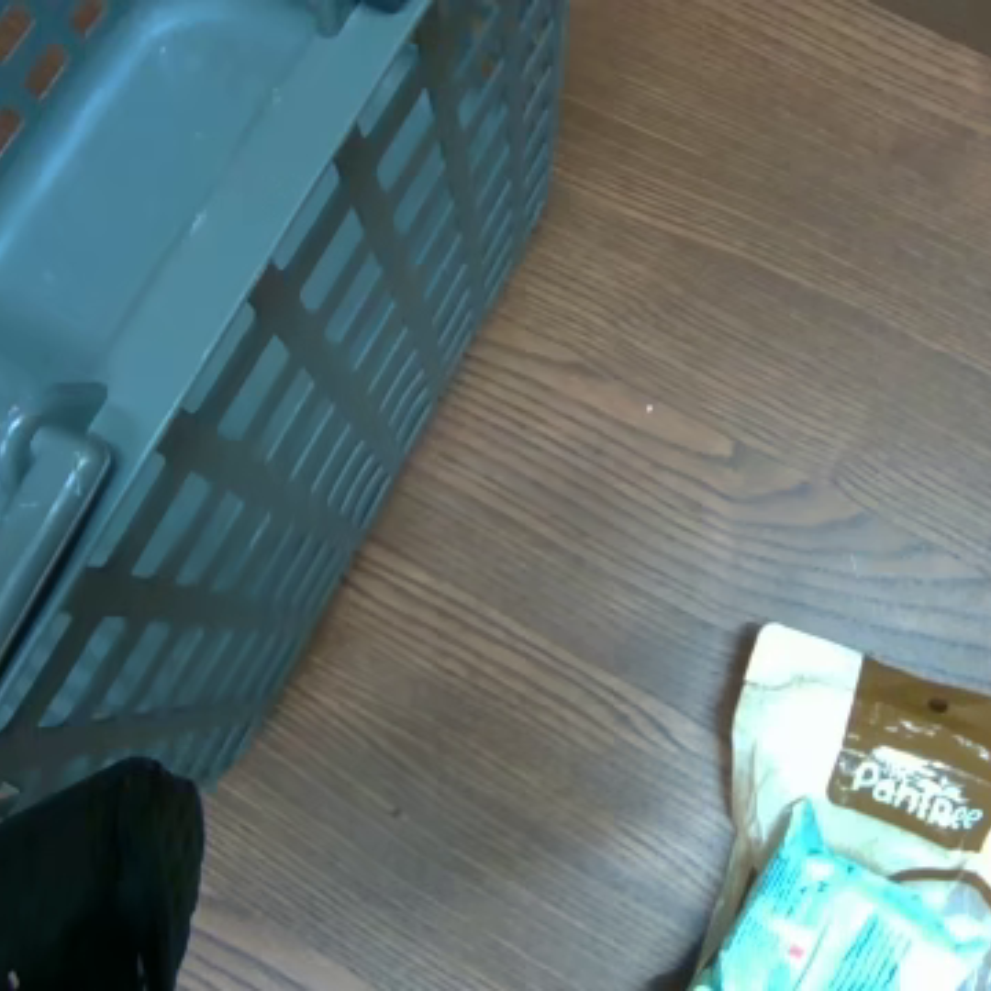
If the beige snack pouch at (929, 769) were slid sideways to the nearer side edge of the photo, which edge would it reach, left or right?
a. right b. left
a
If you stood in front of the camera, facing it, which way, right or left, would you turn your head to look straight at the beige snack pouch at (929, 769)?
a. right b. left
b
